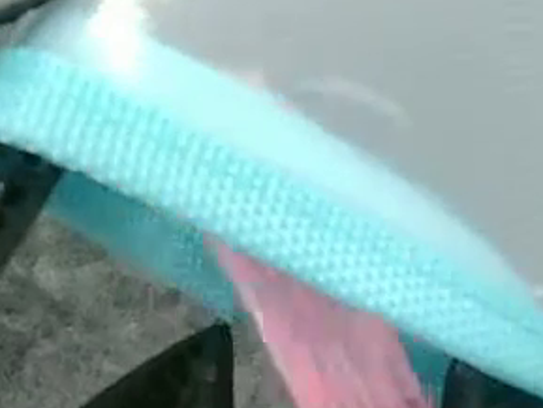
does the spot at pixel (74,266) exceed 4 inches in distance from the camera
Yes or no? yes
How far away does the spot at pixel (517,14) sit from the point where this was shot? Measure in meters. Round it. about 0.18 meters
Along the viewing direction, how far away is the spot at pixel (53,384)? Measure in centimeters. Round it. about 22 centimeters
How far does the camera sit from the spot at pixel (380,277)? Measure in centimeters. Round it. about 11 centimeters
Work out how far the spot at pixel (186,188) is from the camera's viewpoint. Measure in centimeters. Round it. about 11 centimeters
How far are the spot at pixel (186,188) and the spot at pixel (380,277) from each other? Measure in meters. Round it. about 0.03 meters
